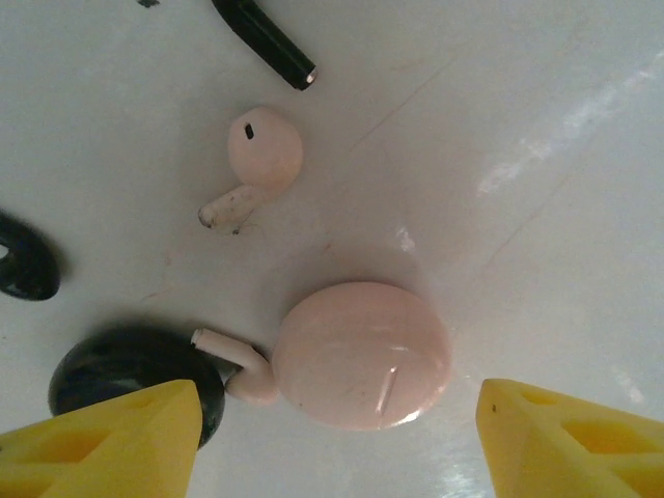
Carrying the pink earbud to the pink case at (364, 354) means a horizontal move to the right in the frame.
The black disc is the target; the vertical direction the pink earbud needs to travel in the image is down.
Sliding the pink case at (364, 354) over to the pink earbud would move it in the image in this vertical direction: up.
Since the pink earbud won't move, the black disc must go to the right in the image to meet it.
